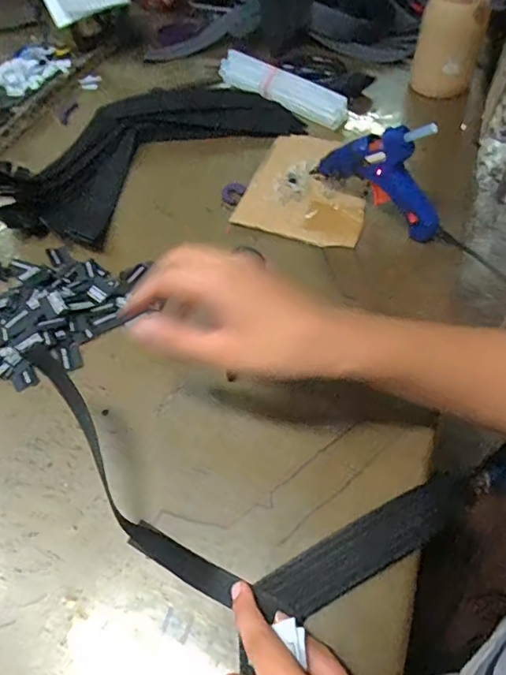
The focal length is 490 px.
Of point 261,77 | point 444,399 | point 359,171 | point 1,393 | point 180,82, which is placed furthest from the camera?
point 180,82

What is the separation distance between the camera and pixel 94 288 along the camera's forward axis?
0.443m

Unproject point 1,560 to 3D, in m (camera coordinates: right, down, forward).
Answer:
(-0.162, 0.143, 0.313)

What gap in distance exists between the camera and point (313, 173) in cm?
52.8

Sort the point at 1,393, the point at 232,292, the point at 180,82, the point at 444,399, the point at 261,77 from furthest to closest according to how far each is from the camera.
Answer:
the point at 180,82 > the point at 261,77 > the point at 1,393 > the point at 444,399 > the point at 232,292

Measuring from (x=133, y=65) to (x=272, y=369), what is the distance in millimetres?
629

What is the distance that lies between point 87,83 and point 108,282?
0.414 metres

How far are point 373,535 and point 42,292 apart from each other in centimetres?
33.3

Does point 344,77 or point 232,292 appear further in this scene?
point 344,77

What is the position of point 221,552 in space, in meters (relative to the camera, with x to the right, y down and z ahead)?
(-0.021, 0.138, 0.313)

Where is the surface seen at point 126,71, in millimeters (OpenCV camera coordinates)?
(-185, -388, 711)

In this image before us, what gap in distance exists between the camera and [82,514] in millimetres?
331

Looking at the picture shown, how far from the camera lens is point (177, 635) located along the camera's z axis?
28.6 centimetres

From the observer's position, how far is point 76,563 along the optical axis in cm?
31.2

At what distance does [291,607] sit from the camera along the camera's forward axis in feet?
0.946

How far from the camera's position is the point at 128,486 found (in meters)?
0.342

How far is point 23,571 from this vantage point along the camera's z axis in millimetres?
309

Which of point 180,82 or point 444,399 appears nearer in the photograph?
point 444,399

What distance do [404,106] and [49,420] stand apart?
59.0 cm

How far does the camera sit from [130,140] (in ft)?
1.912

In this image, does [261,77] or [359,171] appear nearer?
[359,171]

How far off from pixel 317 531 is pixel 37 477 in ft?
0.653

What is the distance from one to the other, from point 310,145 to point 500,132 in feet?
0.681
